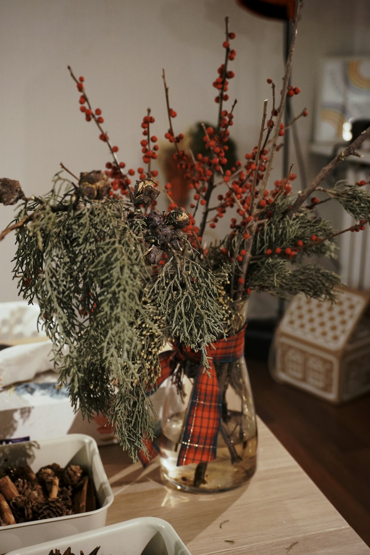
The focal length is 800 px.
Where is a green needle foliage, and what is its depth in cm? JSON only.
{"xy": [112, 303], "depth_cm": 79.5}
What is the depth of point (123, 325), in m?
0.799
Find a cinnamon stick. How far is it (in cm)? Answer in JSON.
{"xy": [81, 497], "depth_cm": 97.4}
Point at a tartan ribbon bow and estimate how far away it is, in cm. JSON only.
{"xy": [199, 400], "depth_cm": 99.8}
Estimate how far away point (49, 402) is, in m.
1.098
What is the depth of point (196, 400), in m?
0.999
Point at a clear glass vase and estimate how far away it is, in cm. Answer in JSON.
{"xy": [225, 434], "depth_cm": 103.8}
